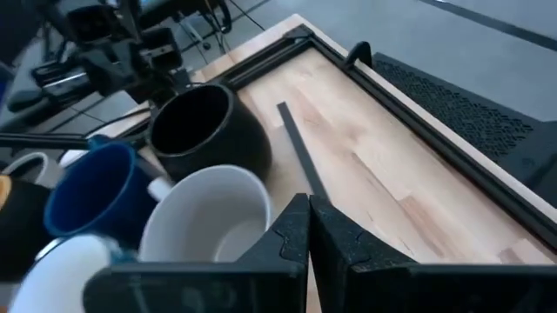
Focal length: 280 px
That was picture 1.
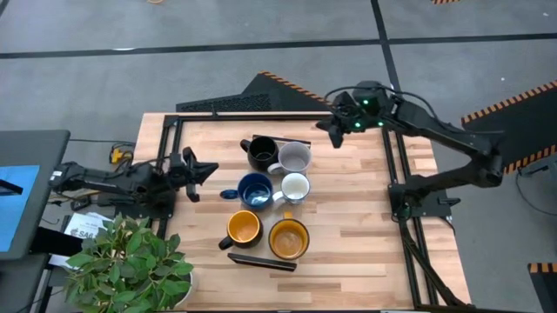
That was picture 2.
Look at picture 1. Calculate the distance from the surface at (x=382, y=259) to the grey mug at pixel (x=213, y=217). From the surface at (x=382, y=259) to the grey mug at pixel (x=213, y=217) it is 20.7 cm.
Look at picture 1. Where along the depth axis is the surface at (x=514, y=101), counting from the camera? From the lens, the surface at (x=514, y=101) is about 139.4 cm away.
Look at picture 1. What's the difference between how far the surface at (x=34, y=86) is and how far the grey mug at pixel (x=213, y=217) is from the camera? The depth gap between the grey mug at pixel (x=213, y=217) and the farther surface at (x=34, y=86) is 65.1 cm.
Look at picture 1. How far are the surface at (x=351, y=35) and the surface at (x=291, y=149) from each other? The surface at (x=351, y=35) and the surface at (x=291, y=149) are 185.5 cm apart.
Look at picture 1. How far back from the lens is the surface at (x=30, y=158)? The surface at (x=30, y=158) has a depth from the camera of 56.5 cm.
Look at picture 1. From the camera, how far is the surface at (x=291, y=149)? The camera is separated from the surface at (x=291, y=149) by 52.8 cm.
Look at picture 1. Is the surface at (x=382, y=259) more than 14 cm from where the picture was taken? Nope.
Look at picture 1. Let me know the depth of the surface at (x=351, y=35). From the lens, the surface at (x=351, y=35) is about 207.5 cm away.
